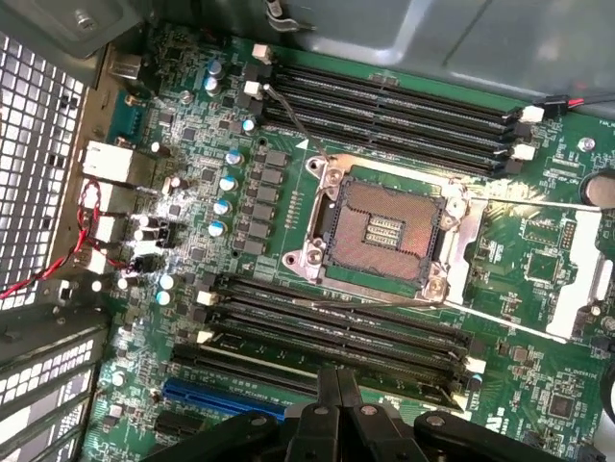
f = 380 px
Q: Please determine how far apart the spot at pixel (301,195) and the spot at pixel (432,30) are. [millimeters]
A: Approx. 105 millimeters
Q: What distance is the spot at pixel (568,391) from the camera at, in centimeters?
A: Approx. 21.2 centimeters
